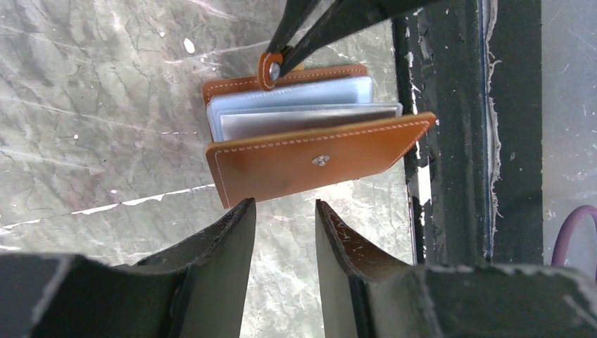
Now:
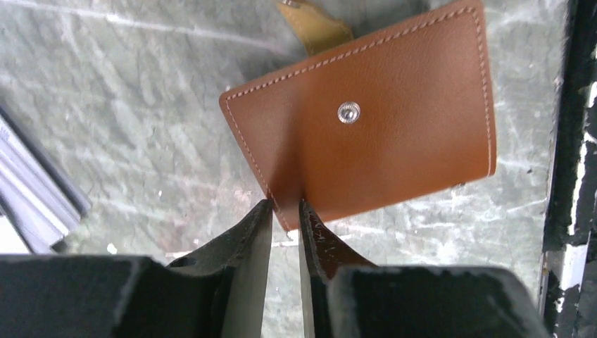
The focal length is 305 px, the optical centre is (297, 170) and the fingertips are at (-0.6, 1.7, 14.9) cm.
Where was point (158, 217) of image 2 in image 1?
[69, 165]
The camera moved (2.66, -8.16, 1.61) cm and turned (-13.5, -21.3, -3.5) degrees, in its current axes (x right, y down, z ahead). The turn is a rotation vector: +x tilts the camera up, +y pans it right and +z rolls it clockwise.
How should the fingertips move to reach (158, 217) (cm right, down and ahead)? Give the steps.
Same point in image 1: (69, 165)
Lens distortion: small
Without the rotation = (69, 165) rotated by (13.5, 21.3, 3.5) degrees = (211, 89)
Disparity in y = 89 − 217 = -128 px
Pixels from centre = 89 − 170 = -81 px
Depth = (focal length × move down − pixels from centre × move ahead) / disparity = (305 × (-8.16) − (-81) × 1.61) / (-128) = (-2488.8 − (-130.41)) / (-128) = -2358.39 / (-128) = 18.4 cm
Right of the camera = (x − centre x) × depth / focal length = (158 − 297) × 18.4 / 305 = -8.4 cm
Down from the camera = (y − centre y) × depth / focal length = (217 − 170) × 18.4 / 305 = 2.8 cm
Offset = (right, down, depth) − fingertips = (-8.4, 2.8, 18.4) − (-0.6, 1.7, 14.9) = (-7.8, 1.1, 3.5) cm
Is that point where the fingertips would close? no
